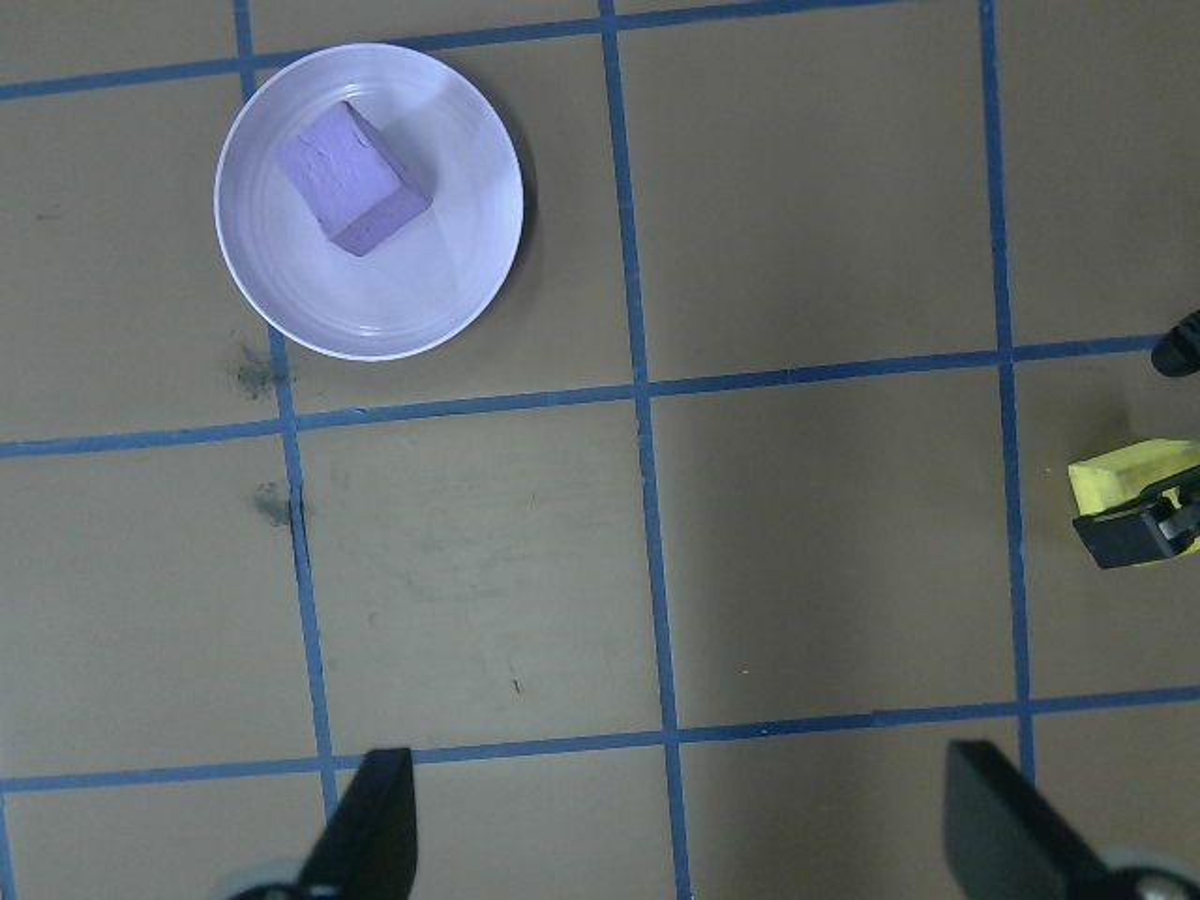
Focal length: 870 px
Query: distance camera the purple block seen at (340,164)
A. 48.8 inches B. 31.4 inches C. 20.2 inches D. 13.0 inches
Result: C.
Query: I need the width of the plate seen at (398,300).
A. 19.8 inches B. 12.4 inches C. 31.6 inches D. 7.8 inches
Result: D.
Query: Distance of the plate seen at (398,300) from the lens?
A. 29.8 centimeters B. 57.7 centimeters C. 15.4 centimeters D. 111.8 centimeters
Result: B.
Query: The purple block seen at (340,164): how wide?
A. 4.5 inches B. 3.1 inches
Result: B.
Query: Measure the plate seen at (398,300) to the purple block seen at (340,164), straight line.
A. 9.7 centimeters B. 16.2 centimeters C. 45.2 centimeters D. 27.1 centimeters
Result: A.
